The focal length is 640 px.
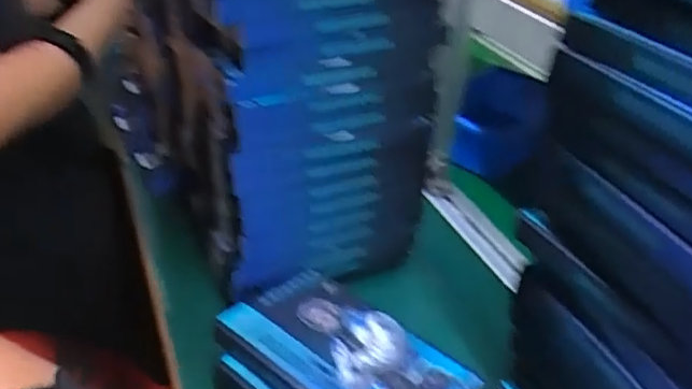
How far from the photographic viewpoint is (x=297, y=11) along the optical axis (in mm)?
433

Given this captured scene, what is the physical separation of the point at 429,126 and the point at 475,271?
13.7 cm

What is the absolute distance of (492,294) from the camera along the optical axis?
21.24 inches

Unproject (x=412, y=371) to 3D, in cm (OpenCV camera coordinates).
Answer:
(4.3, 11.5, 40.7)

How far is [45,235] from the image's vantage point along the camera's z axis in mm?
767

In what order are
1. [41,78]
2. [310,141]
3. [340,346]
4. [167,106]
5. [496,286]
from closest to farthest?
[340,346] → [310,141] → [496,286] → [167,106] → [41,78]

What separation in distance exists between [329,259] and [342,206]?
4.8 cm

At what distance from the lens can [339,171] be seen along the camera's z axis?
0.486 m

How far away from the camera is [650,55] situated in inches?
11.62

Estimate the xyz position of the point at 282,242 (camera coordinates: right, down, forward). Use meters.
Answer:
(-0.049, 0.038, 0.494)

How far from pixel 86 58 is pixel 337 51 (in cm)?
42.5

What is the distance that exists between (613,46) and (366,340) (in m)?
0.240

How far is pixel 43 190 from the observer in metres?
0.754

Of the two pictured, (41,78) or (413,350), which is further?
(41,78)

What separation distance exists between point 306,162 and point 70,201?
0.421m

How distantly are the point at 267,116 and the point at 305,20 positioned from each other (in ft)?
0.229

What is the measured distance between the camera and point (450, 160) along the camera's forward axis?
718 millimetres

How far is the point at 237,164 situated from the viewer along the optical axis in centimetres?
45.0

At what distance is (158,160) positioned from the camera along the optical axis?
2.160ft

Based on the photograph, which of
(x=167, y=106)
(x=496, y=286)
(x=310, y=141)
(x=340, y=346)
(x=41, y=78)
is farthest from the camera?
(x=41, y=78)

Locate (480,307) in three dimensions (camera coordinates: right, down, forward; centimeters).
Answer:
(11.5, 9.7, 53.7)

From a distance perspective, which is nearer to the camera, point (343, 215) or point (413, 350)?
point (413, 350)

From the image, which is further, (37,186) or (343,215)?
(37,186)
